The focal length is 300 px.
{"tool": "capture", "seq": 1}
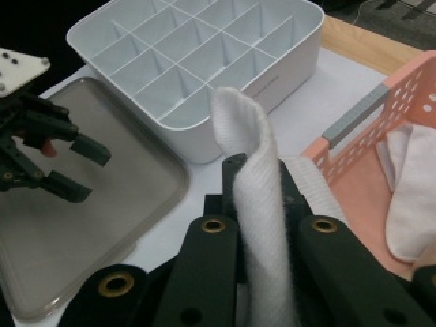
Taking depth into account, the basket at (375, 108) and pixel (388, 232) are 11.5 centimeters apart.
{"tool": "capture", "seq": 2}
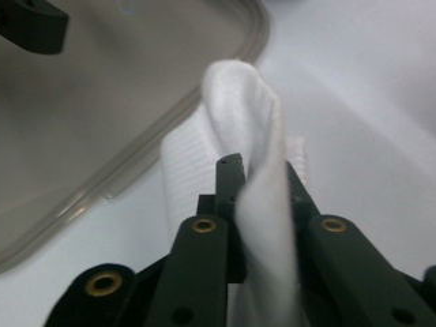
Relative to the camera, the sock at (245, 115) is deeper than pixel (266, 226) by 4.4 centimeters.
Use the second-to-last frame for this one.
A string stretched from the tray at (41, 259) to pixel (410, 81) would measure 42.9 centimeters.
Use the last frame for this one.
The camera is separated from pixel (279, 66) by 16.1 centimeters.
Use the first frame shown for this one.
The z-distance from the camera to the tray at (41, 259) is 33.7 centimeters.
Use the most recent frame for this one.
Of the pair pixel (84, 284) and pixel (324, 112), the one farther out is pixel (324, 112).
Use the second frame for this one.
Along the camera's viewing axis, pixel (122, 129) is 18.0 centimeters out.
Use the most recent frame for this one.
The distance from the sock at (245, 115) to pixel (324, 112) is 4.9 centimeters.
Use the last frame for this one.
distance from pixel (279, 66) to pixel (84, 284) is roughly 14.2 centimeters
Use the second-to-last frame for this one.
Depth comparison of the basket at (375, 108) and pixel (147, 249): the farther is pixel (147, 249).
